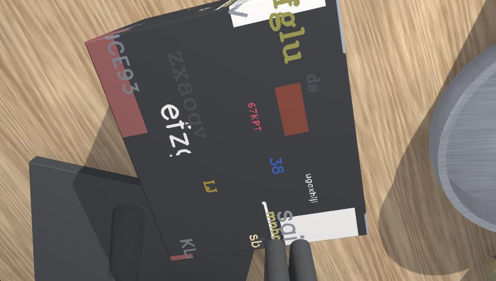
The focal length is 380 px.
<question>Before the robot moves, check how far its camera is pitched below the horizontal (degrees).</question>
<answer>65 degrees</answer>
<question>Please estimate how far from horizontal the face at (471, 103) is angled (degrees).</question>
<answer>0 degrees</answer>
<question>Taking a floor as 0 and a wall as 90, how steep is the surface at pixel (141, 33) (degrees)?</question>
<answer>2 degrees</answer>
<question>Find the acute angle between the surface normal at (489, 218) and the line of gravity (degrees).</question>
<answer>87 degrees</answer>
